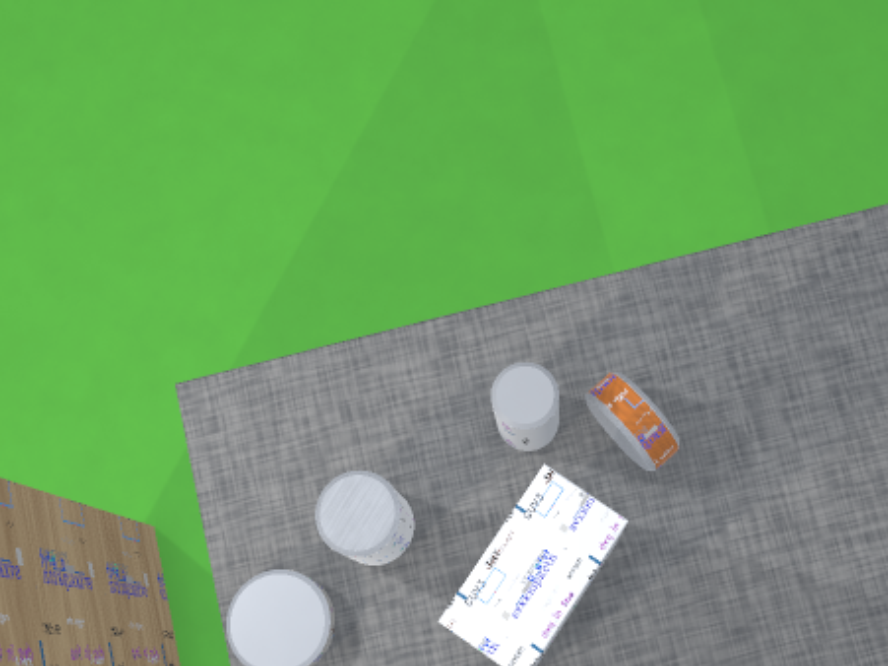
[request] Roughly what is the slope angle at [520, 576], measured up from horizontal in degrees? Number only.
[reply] 0
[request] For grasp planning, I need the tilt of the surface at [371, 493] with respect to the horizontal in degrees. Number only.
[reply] 0
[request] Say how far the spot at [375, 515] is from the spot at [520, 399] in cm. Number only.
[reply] 14.3
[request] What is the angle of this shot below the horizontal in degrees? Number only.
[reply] 77
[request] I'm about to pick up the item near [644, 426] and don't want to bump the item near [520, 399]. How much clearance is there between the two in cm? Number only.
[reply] 2.3
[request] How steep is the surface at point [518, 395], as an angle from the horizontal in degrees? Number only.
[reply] 0
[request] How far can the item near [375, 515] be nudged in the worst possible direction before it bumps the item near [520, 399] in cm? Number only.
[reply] 9.7
